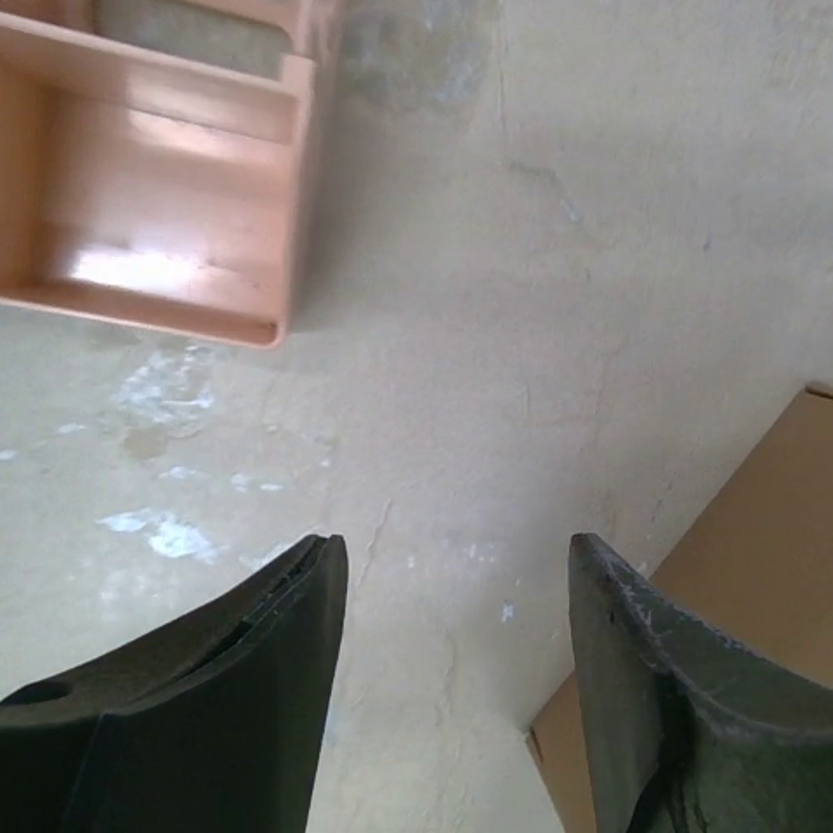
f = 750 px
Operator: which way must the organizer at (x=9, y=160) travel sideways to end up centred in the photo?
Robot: right
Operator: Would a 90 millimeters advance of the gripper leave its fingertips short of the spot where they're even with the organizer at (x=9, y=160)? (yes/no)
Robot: yes
